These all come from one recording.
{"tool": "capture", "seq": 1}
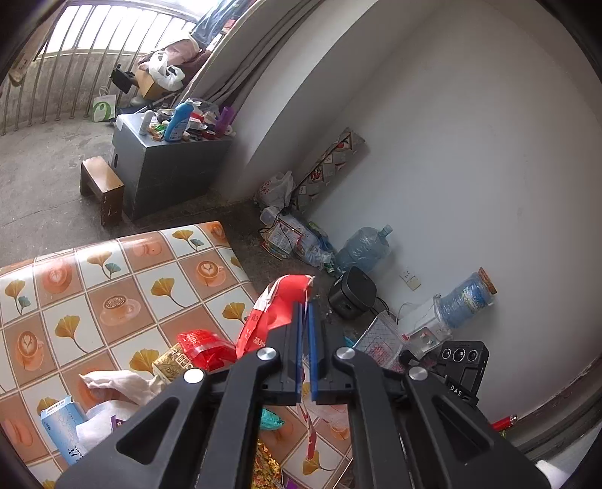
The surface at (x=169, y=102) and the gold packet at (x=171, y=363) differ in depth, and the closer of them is the gold packet at (x=171, y=363).
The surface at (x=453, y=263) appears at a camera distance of 1.39m.
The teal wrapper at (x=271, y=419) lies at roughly 0.25m from the camera.
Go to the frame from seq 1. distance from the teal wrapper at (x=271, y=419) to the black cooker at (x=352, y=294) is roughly 1.01m
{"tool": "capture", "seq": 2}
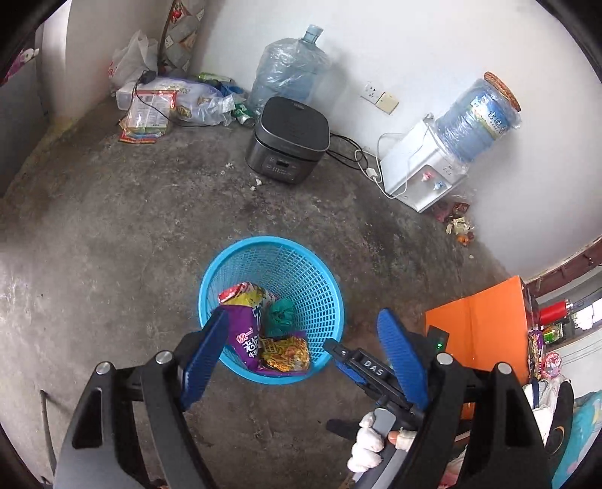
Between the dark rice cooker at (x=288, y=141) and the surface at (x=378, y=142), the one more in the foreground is the dark rice cooker at (x=288, y=141).
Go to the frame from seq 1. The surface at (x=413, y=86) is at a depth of 1.14m.
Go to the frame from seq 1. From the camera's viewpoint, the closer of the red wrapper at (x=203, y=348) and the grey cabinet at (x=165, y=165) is the red wrapper.
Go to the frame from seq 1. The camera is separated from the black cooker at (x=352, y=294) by 1.22m.
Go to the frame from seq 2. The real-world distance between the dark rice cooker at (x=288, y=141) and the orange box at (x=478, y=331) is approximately 0.83m.
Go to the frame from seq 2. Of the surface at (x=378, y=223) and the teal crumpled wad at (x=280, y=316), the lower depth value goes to the teal crumpled wad at (x=280, y=316).
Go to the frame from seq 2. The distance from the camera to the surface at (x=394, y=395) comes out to 0.17m.
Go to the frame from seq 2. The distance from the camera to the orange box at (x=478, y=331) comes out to 0.55m.
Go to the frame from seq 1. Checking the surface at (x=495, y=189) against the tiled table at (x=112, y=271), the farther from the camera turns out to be the surface at (x=495, y=189).
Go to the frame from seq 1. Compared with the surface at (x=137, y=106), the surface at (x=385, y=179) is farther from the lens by 0.57m.
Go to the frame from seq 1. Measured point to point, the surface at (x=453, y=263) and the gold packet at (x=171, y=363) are 1.70m apart.
